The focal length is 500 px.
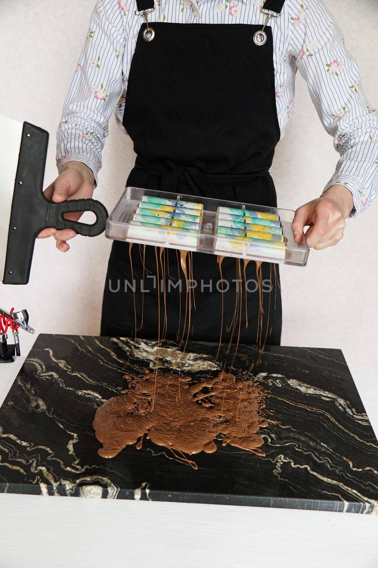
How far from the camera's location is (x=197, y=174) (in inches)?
50.6

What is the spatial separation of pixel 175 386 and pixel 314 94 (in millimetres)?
806

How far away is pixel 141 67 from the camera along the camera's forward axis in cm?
125

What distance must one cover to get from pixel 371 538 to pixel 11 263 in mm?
787

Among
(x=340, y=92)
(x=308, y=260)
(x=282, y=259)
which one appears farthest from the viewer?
(x=308, y=260)

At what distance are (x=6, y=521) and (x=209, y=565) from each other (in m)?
0.33

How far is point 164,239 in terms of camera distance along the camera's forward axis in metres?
0.96

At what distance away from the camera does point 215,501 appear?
2.68 ft

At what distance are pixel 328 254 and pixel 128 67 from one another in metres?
1.17

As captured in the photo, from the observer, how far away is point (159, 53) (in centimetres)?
124

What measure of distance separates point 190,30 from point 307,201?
3.06ft

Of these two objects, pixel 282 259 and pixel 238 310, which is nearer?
pixel 282 259

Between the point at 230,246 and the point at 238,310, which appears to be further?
the point at 238,310

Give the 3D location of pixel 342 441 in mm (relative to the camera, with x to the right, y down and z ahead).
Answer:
(293, 300, 950)

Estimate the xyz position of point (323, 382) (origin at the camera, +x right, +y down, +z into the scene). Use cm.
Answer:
(31, 22, 114)

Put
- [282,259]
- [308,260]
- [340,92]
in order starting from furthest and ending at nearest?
[308,260] > [340,92] > [282,259]

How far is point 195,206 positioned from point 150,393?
42 centimetres

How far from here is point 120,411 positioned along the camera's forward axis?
3.20 feet

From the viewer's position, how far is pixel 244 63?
1236 millimetres

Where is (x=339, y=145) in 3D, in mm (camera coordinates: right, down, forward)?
(379, -349, 1259)

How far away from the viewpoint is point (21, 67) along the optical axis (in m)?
1.87

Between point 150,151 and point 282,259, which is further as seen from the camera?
point 150,151

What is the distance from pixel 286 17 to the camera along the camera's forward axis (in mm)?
1211
